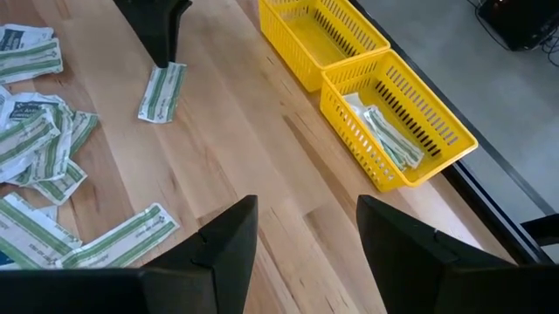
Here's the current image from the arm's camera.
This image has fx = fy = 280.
Input: How far should I advance the hand so its fingertips are level with the yellow bins seen at (383, 113)? I need it in centimeters. A rough figure will do. Say it as you would aloud.
Output: Twenty-six centimetres
Input: How far left or right of the fingertips is the yellow bins seen at (383, 113)? I need it in centimeters. A rough figure will do. Say it as you would aloud.
Output: Right by eleven centimetres
